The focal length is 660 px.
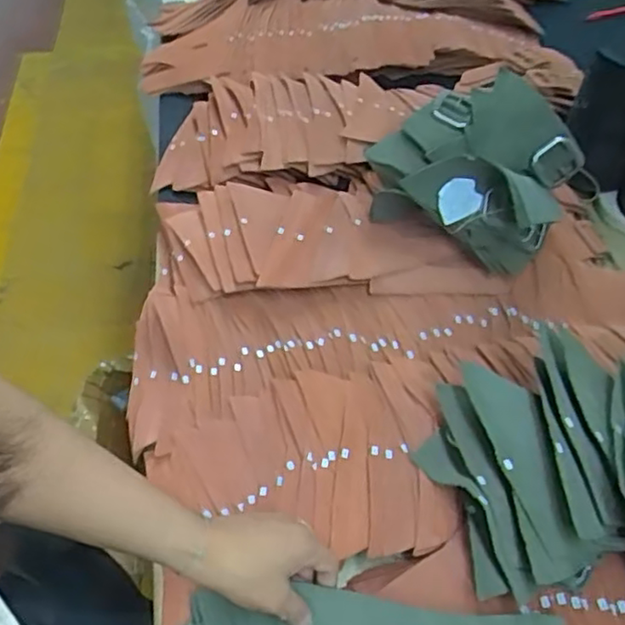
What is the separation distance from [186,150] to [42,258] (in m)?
1.23

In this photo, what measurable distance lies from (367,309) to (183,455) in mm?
227

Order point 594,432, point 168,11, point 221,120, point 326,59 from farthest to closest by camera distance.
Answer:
point 168,11 > point 326,59 > point 221,120 > point 594,432

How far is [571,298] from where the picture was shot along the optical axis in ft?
2.23

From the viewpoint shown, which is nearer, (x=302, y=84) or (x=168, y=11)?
(x=302, y=84)

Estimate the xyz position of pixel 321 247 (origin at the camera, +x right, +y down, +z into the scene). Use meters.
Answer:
(0.010, -0.068, 0.685)

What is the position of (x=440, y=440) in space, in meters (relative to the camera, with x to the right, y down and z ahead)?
(0.111, 0.111, 0.573)

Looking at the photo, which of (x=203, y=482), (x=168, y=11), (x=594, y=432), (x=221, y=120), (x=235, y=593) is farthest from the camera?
(x=168, y=11)

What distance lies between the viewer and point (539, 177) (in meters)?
0.66

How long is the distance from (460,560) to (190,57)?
0.76 m

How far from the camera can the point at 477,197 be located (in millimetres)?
662

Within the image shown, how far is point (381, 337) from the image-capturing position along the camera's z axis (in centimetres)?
64.3

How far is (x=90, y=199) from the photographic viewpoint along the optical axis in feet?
6.36

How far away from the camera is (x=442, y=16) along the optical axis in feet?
3.18

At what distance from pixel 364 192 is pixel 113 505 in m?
0.49

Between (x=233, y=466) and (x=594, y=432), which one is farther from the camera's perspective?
(x=233, y=466)

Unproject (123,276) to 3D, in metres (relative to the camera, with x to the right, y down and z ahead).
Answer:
(-0.504, -0.095, 1.754)

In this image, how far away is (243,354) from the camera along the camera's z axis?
0.65 metres

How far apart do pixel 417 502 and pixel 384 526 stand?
0.114ft

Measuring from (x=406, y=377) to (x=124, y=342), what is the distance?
1.26m

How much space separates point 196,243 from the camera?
715 millimetres

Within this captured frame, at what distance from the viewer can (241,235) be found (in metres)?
0.70

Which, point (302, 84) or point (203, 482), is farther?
point (302, 84)
